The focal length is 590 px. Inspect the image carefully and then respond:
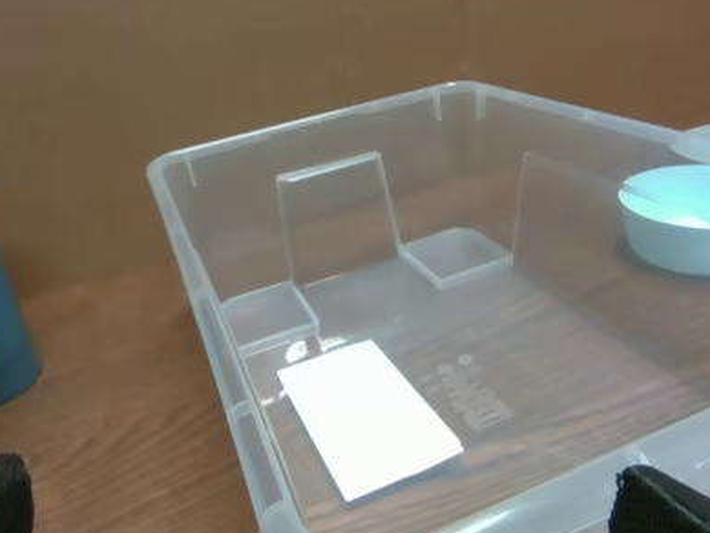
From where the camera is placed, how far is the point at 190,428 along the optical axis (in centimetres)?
36.7

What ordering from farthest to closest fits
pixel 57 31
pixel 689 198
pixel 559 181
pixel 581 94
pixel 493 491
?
pixel 581 94 → pixel 57 31 → pixel 559 181 → pixel 689 198 → pixel 493 491

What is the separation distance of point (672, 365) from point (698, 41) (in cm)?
55.1

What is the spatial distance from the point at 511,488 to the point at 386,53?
17.51 inches

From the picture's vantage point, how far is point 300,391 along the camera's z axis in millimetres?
381

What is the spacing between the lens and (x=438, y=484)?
303 mm

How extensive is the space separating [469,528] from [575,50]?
66.2 cm

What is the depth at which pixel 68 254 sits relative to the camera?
567 millimetres

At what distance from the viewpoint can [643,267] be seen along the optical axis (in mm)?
379

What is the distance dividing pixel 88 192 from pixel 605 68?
584 mm

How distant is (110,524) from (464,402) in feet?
0.69

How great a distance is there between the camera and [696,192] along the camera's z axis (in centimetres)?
33.6

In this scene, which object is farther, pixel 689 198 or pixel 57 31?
pixel 57 31

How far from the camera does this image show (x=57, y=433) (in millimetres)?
379

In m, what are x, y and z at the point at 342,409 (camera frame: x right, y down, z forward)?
(-0.008, 0.087, 0.359)

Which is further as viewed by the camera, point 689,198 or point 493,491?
point 689,198

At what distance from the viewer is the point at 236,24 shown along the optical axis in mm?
535

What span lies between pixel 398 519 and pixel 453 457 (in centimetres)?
4.8

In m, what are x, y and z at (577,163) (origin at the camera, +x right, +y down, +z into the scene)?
(0.150, -0.070, 0.410)

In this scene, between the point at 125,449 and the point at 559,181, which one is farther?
the point at 559,181

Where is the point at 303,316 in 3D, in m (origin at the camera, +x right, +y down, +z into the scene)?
(-0.040, 0.039, 0.459)

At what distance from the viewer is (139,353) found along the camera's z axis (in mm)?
451

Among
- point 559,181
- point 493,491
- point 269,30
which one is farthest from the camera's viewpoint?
point 269,30
